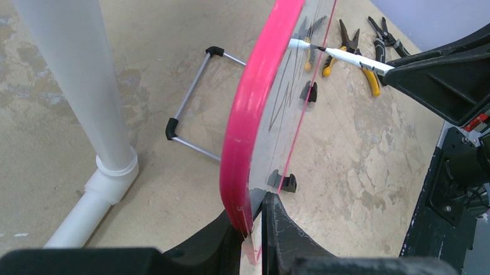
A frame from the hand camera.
### In which direction and by how much should the end effector translate sideways to align with the white pipe @ x=63, y=21?
0.066 m to the left.

### remaining gripper advance to the white pipe @ x=63, y=21?
Around 0.018 m.

